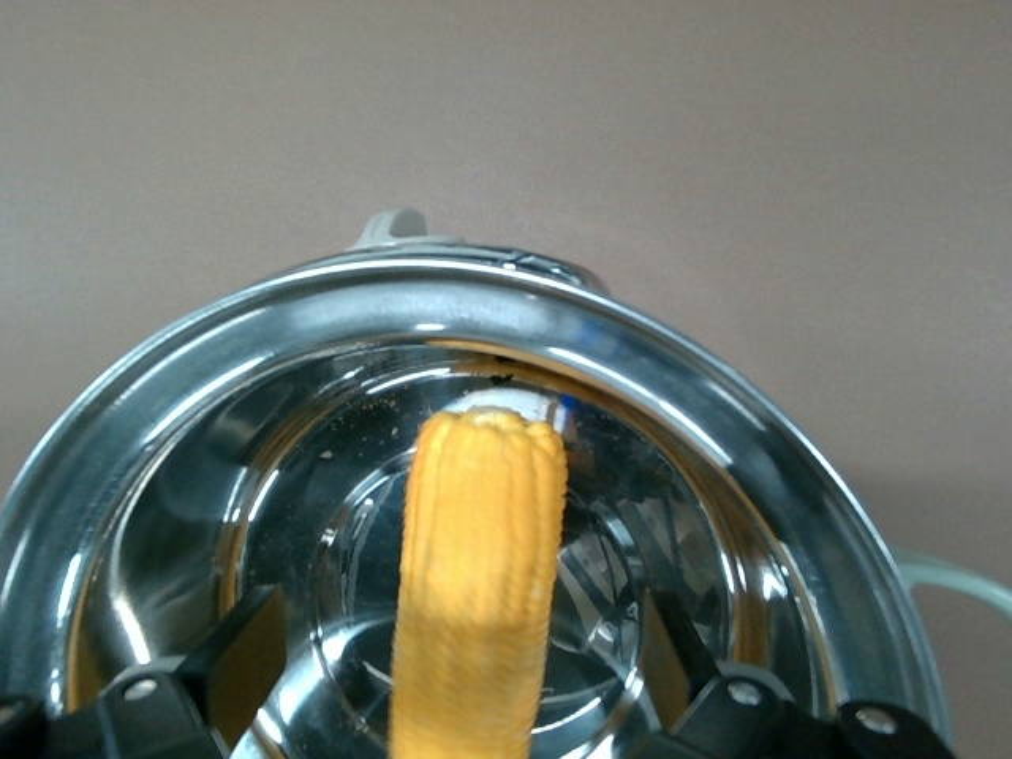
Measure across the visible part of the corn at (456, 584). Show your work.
True size ≈ 4.1 cm
Opposite edges: (401, 580), (554, 593)
Size in the image = √((554 − 401)² + (593 − 580)²) = 154 px
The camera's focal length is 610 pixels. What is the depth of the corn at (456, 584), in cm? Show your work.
Distance from the camera = focal length × true size / size in the image = 610 × 4.1 / 154 = 16.2 cm
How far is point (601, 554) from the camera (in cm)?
22.2
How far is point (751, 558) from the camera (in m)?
0.16
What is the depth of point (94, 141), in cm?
29.9
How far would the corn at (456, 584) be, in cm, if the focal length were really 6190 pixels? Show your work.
Distance from the camera = focal length × true size / size in the image = 6190 × 4.1 / 154 = 164.8 cm
